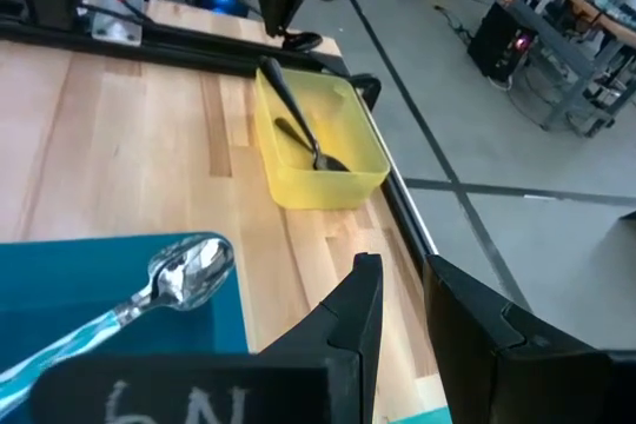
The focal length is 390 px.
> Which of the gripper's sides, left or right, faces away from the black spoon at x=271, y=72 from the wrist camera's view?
Right
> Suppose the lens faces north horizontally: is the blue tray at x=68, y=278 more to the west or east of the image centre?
West
